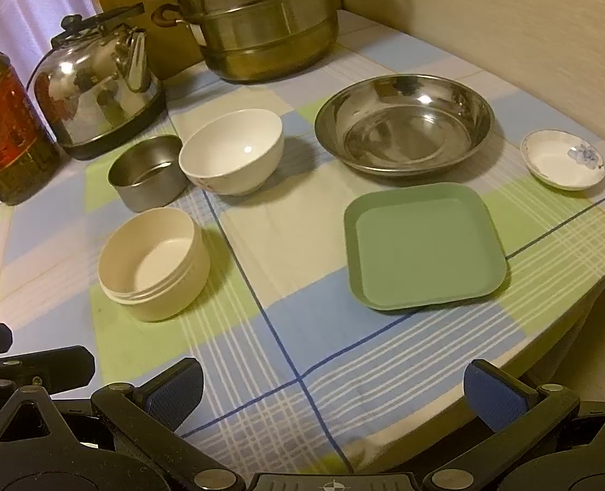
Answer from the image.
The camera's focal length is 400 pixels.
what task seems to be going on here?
probably picking up or sorting tableware, though nothing's being held yet
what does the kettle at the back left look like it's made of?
it looks like shiny metal, probably stainless steel, with black plastic parts.
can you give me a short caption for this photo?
gripper over a table of assorted dishes
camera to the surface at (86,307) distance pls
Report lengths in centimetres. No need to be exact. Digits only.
42
